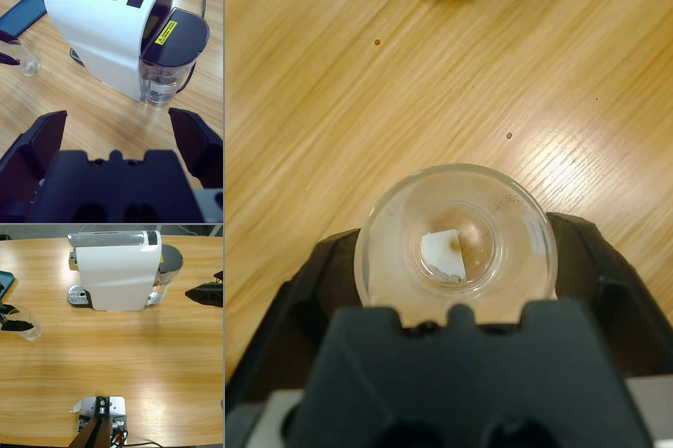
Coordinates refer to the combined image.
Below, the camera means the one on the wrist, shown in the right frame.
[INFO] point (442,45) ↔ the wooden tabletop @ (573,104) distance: 88 mm
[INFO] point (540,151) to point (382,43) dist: 116 mm
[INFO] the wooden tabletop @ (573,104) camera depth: 176 mm
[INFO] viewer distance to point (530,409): 39 mm
